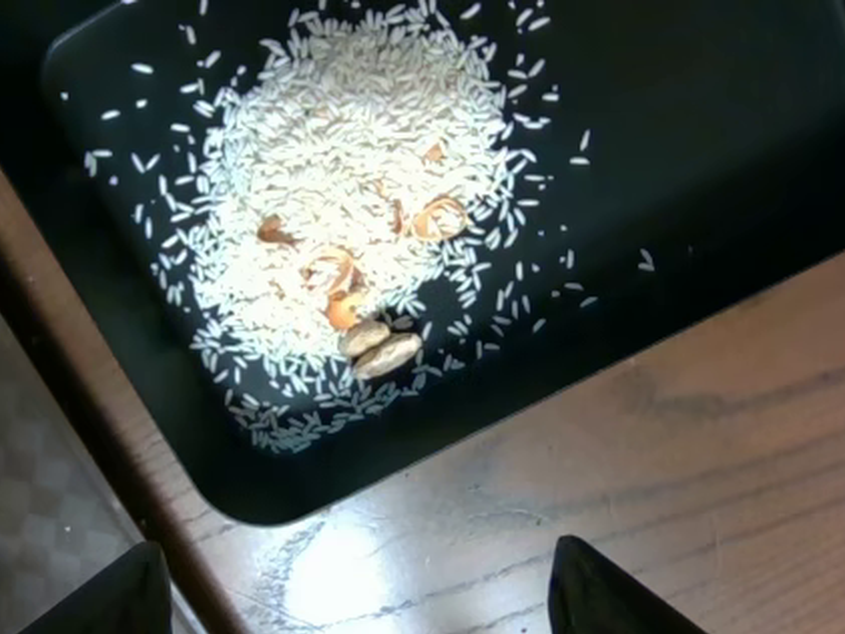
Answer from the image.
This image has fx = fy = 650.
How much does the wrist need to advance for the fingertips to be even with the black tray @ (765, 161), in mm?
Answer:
160mm
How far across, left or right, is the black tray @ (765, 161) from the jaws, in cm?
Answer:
right: 14.4cm
